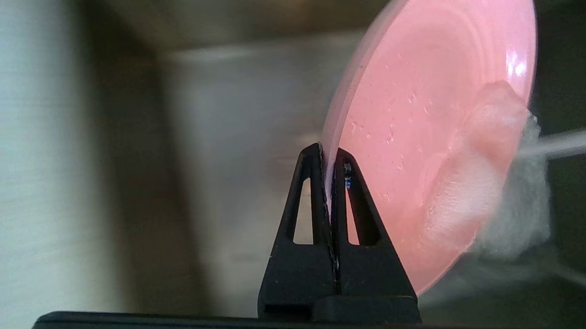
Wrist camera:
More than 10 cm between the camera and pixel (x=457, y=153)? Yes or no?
yes
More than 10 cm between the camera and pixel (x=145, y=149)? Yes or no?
yes
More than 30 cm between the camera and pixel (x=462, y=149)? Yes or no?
no
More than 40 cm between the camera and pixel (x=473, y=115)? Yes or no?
no
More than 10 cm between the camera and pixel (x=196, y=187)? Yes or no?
yes
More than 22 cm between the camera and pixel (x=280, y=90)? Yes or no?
yes
